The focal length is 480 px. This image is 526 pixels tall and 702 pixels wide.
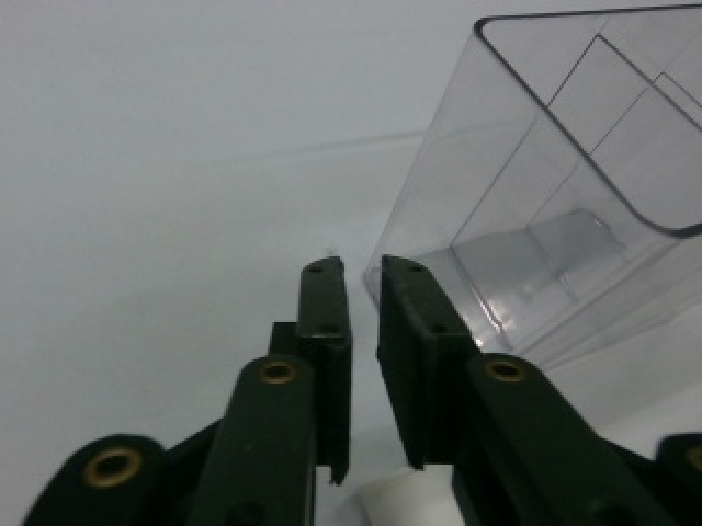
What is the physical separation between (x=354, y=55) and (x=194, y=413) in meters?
0.21

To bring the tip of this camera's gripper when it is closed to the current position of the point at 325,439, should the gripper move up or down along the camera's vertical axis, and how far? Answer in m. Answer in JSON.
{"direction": "down", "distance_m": 0.021}

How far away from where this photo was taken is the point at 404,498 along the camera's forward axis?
14.5cm

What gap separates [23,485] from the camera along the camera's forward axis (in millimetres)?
124

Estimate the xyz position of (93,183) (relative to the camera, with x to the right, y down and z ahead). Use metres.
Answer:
(-0.102, -0.032, 0.182)

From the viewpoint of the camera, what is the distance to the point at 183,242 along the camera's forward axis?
0.580 ft

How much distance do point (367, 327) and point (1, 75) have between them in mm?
196

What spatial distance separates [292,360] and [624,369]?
16.7 cm

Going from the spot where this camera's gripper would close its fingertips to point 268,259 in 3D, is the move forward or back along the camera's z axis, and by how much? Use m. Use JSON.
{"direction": "forward", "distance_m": 0.067}

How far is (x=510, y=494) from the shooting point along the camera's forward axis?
0.189 ft

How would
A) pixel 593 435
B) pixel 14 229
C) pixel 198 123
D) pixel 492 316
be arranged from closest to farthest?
pixel 593 435 < pixel 492 316 < pixel 14 229 < pixel 198 123

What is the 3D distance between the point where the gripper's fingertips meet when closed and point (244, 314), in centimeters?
6.7

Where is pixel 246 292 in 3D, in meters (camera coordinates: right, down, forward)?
(-0.038, 0.011, 0.171)

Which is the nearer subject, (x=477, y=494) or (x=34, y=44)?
(x=477, y=494)

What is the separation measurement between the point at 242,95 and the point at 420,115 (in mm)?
91

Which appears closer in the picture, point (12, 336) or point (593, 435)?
point (593, 435)

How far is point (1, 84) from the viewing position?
19.9cm

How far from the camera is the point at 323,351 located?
3.01 inches

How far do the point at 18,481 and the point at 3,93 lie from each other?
0.16m

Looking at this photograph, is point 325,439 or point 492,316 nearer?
point 325,439

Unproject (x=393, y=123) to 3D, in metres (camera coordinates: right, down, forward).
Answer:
(0.021, -0.070, 0.241)

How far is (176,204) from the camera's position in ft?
0.61

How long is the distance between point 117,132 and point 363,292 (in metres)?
0.13

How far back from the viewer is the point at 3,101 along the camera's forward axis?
7.64 inches

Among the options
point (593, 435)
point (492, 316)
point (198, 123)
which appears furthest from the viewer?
point (198, 123)

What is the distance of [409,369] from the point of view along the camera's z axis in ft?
0.27

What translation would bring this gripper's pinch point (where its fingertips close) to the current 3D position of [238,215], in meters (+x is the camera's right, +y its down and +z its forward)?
(-0.048, -0.027, 0.075)
